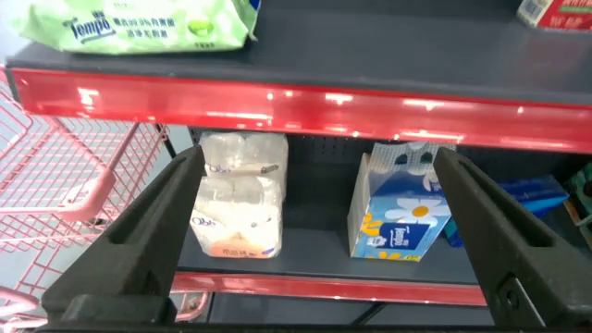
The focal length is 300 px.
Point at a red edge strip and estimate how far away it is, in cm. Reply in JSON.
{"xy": [277, 97], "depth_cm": 25.0}
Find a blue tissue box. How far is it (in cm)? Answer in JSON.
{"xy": [403, 217], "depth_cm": 47.7}
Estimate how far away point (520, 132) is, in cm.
25.0
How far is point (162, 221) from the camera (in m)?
0.09
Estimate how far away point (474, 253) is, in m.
0.10
